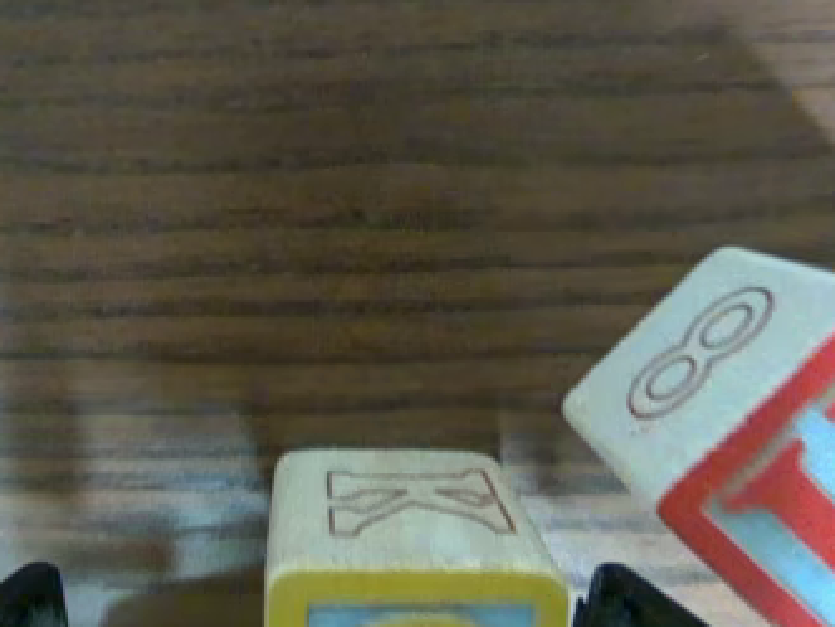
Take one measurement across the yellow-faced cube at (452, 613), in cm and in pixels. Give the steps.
Real size ≈ 2.9 cm
Edge pixels: (267, 613), (567, 613)
Size in the image = 567 - 267 = 300 px
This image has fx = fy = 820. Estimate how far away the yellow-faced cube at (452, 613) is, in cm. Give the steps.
Depth = focal length · real size / size in the image = 820 · 2.9 / 300 = 7.9 cm
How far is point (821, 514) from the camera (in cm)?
7.9
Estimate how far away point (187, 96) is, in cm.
9.8
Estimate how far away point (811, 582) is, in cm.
8.0
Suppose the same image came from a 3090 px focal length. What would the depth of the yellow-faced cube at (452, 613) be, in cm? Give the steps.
Depth = focal length · real size / size in the image = 3090 · 2.9 / 300 = 29.9 cm
